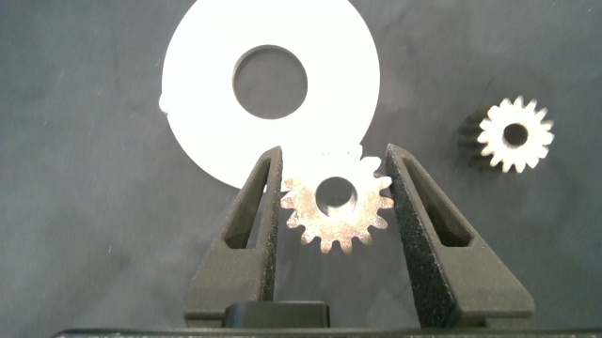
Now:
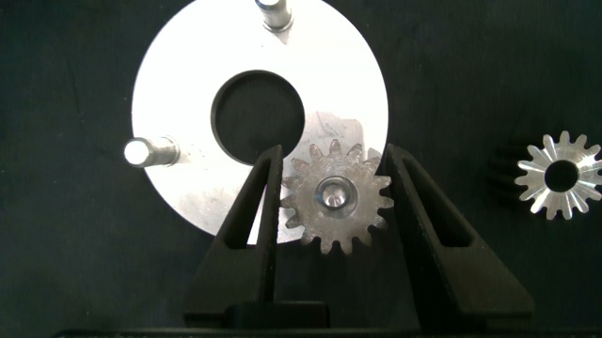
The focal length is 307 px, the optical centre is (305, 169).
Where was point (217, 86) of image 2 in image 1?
[237, 57]
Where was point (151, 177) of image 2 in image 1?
[174, 132]
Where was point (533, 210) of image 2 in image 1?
[492, 164]
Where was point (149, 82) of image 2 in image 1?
[179, 49]
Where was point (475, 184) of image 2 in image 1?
[449, 147]
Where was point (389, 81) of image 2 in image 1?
[381, 57]
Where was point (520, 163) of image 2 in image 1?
[482, 125]
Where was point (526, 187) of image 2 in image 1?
[486, 144]
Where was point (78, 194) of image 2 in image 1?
[109, 145]
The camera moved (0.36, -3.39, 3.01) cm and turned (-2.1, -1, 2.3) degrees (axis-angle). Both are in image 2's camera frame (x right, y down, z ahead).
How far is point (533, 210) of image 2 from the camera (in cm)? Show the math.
Match in image 1: (492, 164)
Lens distortion: small
Without the rotation = (492, 164) rotated by (2.1, 1, -2.3) degrees = (499, 145)
Parallax in y = 145 − 210 = -65 px
Pixels from centre = 145 − 169 = -24 px
Depth = (focal length × move down − pixels from centre × move ahead) ÷ parallax = (307 × (-3.39) − (-24) × 3.01) ÷ (-65) = (-1040.73 − (-72.24)) ÷ (-65) = -968.49 ÷ (-65) = 14.9 cm
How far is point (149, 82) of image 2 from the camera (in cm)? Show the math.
Match in image 1: (179, 49)
Lens distortion: small
Without the rotation = (179, 49) rotated by (2.1, 1, -2.3) degrees = (178, 42)
Parallax in y = 42 − 82 = -40 px
Pixels from centre = 42 − 169 = -127 px
Depth = (focal length × move down − pixels from centre × move ahead) ÷ parallax = (307 × (-3.39) − (-127) × 3.01) ÷ (-40) = (-1040.73 − (-382.27)) ÷ (-40) = -658.46 ÷ (-40) = 16.5 cm
